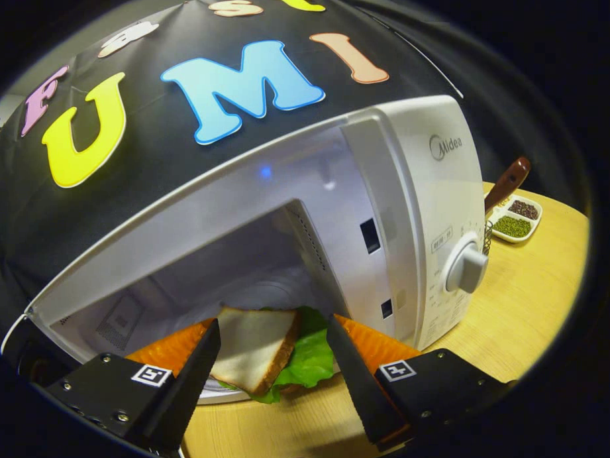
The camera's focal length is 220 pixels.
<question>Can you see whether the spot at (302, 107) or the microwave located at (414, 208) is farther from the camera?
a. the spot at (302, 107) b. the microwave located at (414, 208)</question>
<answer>a</answer>
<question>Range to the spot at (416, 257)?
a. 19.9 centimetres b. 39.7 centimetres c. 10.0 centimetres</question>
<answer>c</answer>
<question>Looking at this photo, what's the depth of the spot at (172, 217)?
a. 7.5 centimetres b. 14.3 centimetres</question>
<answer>a</answer>
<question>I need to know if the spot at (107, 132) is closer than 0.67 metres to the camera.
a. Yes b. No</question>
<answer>a</answer>
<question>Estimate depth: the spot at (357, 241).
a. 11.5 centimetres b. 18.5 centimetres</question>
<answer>a</answer>
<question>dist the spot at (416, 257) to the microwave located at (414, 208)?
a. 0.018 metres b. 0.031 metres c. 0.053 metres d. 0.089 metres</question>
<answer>b</answer>
